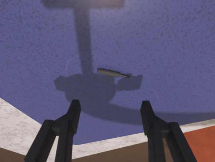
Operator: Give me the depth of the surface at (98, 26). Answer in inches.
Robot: 5.5 in, roughly.
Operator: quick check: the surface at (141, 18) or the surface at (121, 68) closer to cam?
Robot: The surface at (141, 18) is the nearer one.
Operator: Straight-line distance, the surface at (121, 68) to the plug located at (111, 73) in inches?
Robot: Around 0.6 in, point to point.
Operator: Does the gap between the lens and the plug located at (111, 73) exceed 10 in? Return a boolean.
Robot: False
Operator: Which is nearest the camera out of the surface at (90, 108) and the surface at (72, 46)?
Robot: It's the surface at (72, 46).
